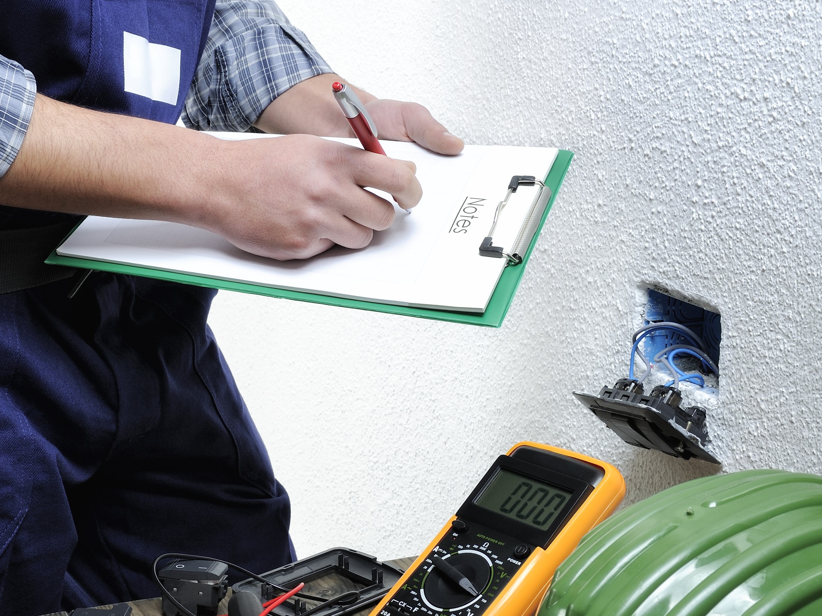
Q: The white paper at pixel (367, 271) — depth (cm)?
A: 65.1 centimeters.
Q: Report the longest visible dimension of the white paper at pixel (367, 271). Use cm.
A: 29.5 centimeters.
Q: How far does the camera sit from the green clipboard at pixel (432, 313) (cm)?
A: 59.8 centimeters.
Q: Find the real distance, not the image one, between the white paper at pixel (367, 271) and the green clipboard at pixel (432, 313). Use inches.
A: 2.6 inches.
